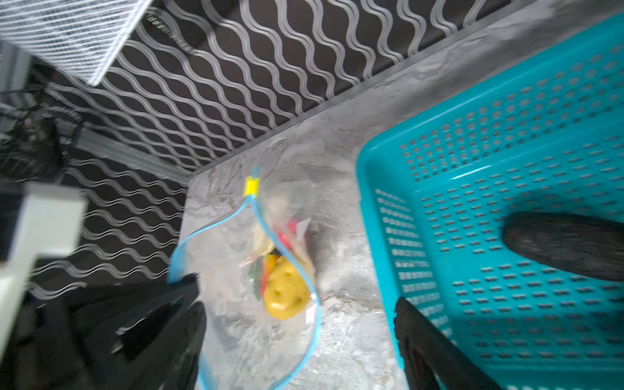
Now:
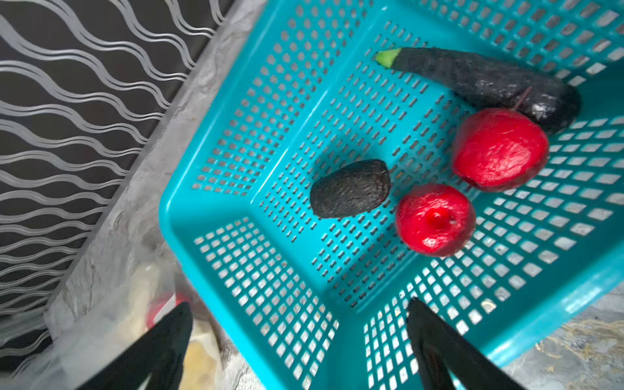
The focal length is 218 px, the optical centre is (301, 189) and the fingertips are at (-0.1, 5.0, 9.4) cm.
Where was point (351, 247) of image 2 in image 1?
[520, 301]
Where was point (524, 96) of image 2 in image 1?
out of view
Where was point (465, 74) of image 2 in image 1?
out of view
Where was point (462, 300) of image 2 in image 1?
out of view
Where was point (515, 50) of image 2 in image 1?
out of view
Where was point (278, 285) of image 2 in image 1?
[407, 277]
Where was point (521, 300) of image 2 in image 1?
out of view
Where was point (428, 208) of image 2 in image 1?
out of view
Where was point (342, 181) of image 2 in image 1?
[580, 226]
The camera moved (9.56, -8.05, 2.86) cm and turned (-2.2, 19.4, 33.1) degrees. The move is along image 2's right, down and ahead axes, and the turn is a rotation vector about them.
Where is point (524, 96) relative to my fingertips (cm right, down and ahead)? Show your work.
In image 1: out of view, so can't triangulate
Depth ≈ 16.7 cm
Right of the camera ≈ 17.2 cm
Down from the camera ≈ -6.6 cm
Offset = (right, down, depth) − fingertips = (17.2, -6.6, 16.7) − (-0.1, 5.0, 9.4) = (17.3, -11.6, 7.3) cm
Between the fingers? no
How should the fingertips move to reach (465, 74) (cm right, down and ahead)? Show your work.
In image 1: out of view, so can't triangulate
Depth ≈ 18.9 cm
Right of the camera ≈ 14.3 cm
Down from the camera ≈ -9.3 cm
Offset = (right, down, depth) − fingertips = (14.3, -9.3, 18.9) − (-0.1, 5.0, 9.4) = (14.4, -14.3, 9.5) cm
Between the fingers? no
